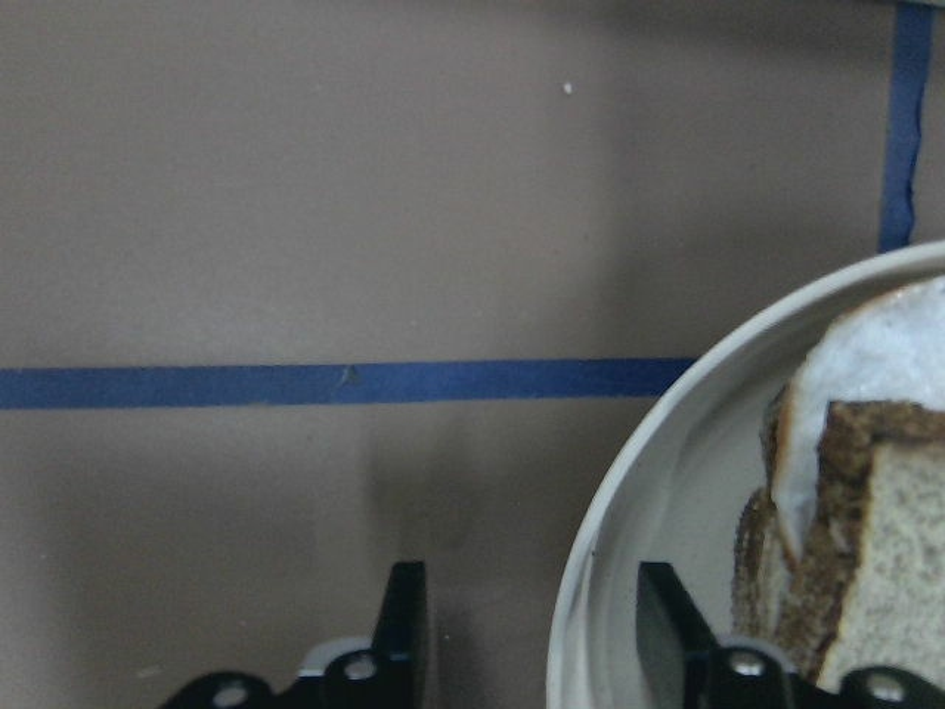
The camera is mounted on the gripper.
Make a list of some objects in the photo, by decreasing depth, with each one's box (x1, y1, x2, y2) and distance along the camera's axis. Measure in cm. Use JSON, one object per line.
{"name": "white plate", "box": [546, 242, 945, 709], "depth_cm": 17.8}
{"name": "bread slice", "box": [771, 276, 945, 564], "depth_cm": 15.2}
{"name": "bread slice", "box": [760, 402, 945, 690], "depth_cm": 13.6}

